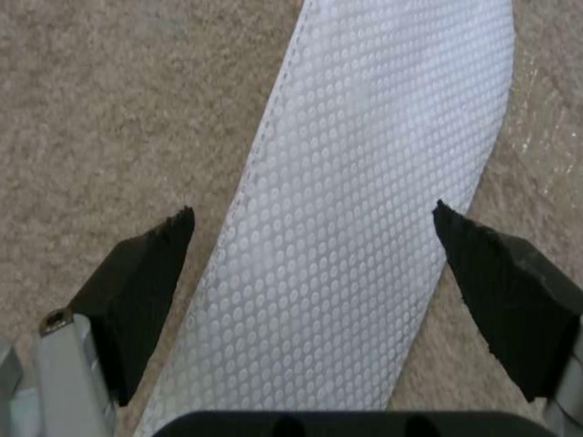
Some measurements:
Q: When you look at this picture and think about how far things are from the camera, which would you say is nearer, pixel x=402, y=70 or pixel x=514, y=331?
A: Pixel x=514, y=331.
Q: When you look at this picture and think about how far things are from the camera, which would you say is nearer, pixel x=247, y=70 or pixel x=201, y=348?
A: Pixel x=201, y=348.
Q: Work out how far the white slipper seen at x=365, y=201 is from the camera's viewpoint. I need it in centimeters.
A: 13.9 centimeters.
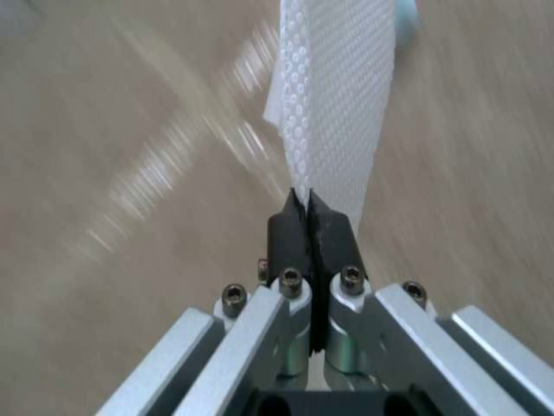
Q: When you look at this picture and think about how far things are from the camera, which would you say is nearer, the white slipper seen at x=334, y=104 or pixel x=486, y=200?
A: The white slipper seen at x=334, y=104.
Q: When you look at this picture and think about how far things are from the camera, which would you say is nearer, pixel x=191, y=248 or pixel x=32, y=171?
A: Pixel x=191, y=248.
Q: Work out how far pixel x=128, y=357 is from the camera's viewpoint. I need it in centimeters.
A: 31.6 centimeters.
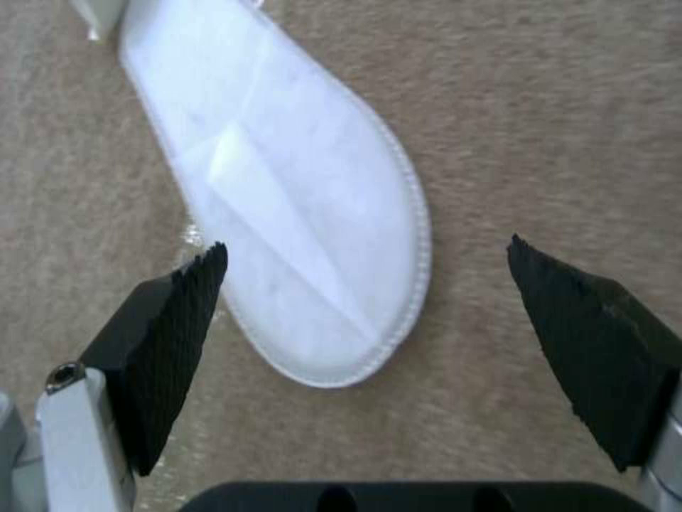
Q: When you look at this picture and think about how far things are from the camera, which would you say is nearer, pixel x=638, y=437 or pixel x=571, y=51?
A: Pixel x=638, y=437.
Q: When you look at this picture and think about how far things are from the camera, which would you say is nearer, pixel x=145, y=24 or the slipper seen at x=298, y=205?
A: The slipper seen at x=298, y=205.
Q: Work out how far pixel x=583, y=365 is from the camera's viewpoint. I need it in centimeters.
A: 8.7 centimeters.
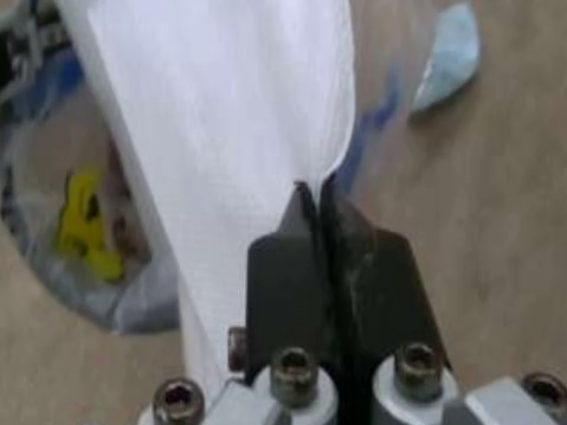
Q: When you look at this picture and think about how far things are from the camera, which would you say is nearer, pixel x=465, y=216 or pixel x=50, y=118?
A: Pixel x=50, y=118.
Q: Work out how far pixel x=450, y=7 is from the camera's viewpoint. I need it in centimeters.
A: 67.4 centimeters.
